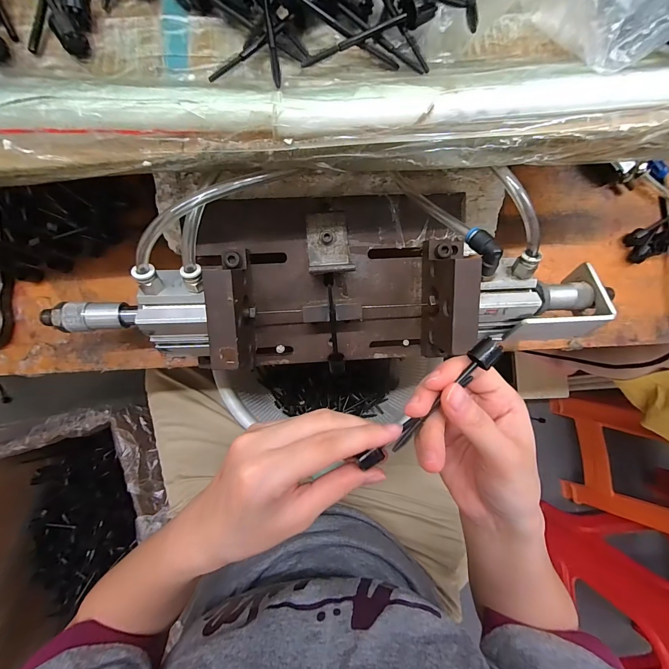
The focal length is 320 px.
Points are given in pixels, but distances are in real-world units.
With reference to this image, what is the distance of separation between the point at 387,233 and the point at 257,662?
32.5cm

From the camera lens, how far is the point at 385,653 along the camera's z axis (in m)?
0.225

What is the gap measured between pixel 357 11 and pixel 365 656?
42.0 cm

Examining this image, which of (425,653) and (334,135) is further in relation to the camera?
(425,653)

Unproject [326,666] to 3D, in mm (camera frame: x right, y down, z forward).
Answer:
(-5, 228, 222)

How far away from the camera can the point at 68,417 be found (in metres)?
0.544

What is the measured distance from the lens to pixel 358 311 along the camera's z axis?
269 mm

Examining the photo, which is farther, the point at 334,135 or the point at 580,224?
the point at 580,224

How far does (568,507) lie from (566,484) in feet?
0.291

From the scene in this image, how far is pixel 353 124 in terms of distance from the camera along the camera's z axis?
0.187 metres

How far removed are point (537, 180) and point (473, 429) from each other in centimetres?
31.3

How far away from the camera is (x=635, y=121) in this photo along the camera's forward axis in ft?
0.662

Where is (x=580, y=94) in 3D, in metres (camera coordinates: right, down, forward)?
(0.149, -0.146, 0.196)

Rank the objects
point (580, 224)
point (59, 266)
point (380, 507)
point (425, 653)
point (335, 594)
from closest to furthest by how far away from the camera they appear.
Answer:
point (425, 653)
point (335, 594)
point (59, 266)
point (580, 224)
point (380, 507)

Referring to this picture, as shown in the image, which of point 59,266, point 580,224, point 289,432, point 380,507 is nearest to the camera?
point 289,432

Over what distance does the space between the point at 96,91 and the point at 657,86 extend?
332mm

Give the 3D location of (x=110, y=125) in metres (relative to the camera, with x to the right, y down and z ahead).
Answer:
(-0.125, -0.117, 0.180)

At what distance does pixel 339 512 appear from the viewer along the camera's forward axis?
40.1 cm

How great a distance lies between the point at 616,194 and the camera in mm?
358

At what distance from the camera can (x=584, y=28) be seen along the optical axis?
0.183 metres

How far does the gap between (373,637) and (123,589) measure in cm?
18.9

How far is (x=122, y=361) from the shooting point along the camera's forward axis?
1.032ft

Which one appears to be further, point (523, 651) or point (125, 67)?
point (523, 651)
